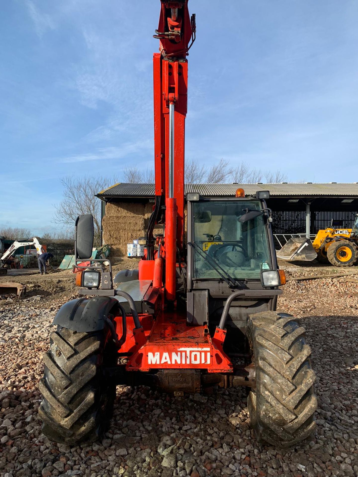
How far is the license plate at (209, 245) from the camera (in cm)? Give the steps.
Edge pixels: (202, 244), (222, 244)
Real size ≈ 24.0 cm
Size in the image = 222 - 202 = 20 px
Focal length ≈ 320 px
Distance = focal length * real size / size in the image = 320 * 24.0 / 20 = 384.0 cm
